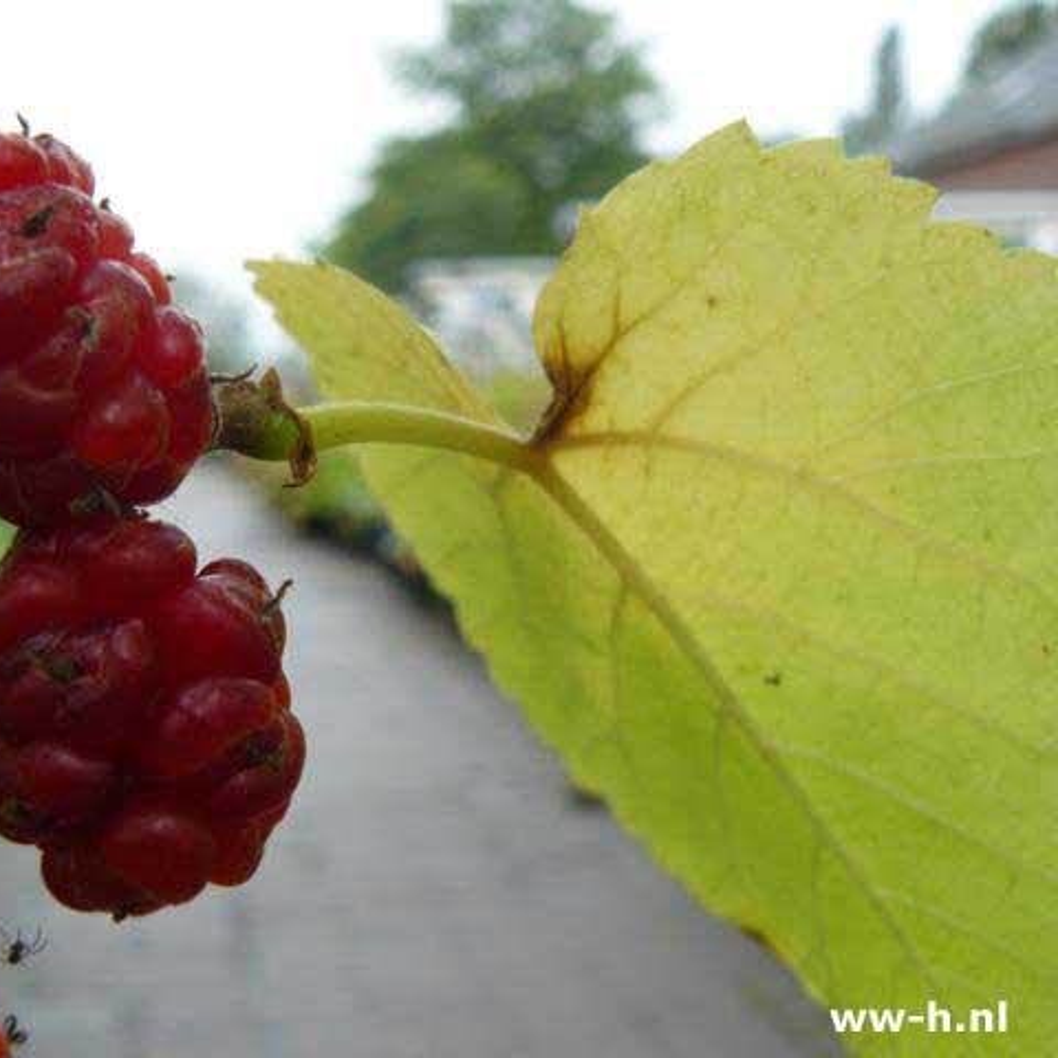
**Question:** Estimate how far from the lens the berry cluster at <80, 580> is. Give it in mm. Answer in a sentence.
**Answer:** The scene depth at the berry cluster at <80, 580> is 98 millimetres.

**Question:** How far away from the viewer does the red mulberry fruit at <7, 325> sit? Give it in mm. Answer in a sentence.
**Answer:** Seen from the camera, the red mulberry fruit at <7, 325> lies at a depth of 97 millimetres.

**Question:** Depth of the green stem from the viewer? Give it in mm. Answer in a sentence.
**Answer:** The depth of the green stem is 119 millimetres.

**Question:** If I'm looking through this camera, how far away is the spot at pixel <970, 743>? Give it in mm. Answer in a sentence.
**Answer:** The z-distance from the camera to the spot at pixel <970, 743> is 121 millimetres.

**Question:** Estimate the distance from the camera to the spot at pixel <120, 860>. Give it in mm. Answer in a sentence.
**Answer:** The distance between the lens and the spot at pixel <120, 860> is 98 millimetres.

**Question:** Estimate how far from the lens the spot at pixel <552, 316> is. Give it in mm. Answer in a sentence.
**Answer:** The depth of the spot at pixel <552, 316> is 131 millimetres.

